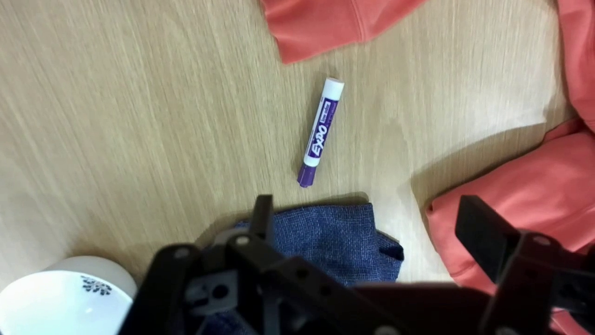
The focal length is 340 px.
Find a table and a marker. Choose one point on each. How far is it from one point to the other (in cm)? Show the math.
Table: at (153, 117), depth ≈ 33.7 cm
Marker: at (319, 134), depth ≈ 33.9 cm
Gap in the image plane ≈ 16.5 cm
Depth gap = 33.9 − 33.7 = 0.2 cm
Distance = √(gap in the image plane² + depth gap²) = √(16.5² + 0.2²) = 16.5 cm
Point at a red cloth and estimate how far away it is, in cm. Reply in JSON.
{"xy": [320, 28], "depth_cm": 30.2}
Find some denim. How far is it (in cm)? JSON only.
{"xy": [328, 237], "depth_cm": 41.1}
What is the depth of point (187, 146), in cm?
35.3
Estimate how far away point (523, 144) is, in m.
0.386
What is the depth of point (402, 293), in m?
0.093
